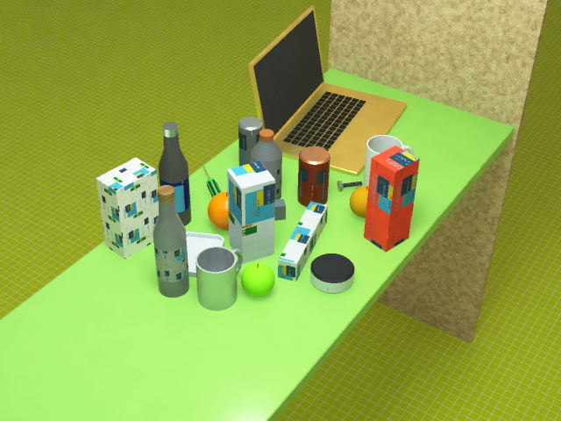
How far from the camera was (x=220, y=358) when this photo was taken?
4.833 ft

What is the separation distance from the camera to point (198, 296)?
157.3cm

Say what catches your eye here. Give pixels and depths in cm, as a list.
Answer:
- mug (217, 284): 152.5 cm
- can (332, 273): 160.0 cm

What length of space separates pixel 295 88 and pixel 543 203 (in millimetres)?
1429

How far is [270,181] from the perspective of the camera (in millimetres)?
1578

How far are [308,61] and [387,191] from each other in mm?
616

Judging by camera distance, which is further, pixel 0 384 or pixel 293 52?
pixel 293 52

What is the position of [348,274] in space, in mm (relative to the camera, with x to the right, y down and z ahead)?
(129, 121, 1599)

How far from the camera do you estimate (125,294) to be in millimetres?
1597

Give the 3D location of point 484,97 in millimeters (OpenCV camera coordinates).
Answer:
(507, -280, 2095)

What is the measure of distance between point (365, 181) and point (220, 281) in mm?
493

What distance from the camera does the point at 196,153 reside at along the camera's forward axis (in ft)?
10.979

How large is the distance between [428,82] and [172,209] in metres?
0.945

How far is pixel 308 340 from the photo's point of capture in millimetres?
1509

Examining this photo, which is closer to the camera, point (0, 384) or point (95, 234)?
point (0, 384)

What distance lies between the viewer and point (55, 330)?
59.85 inches

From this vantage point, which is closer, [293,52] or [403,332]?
[293,52]

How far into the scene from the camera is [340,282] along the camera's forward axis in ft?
5.208
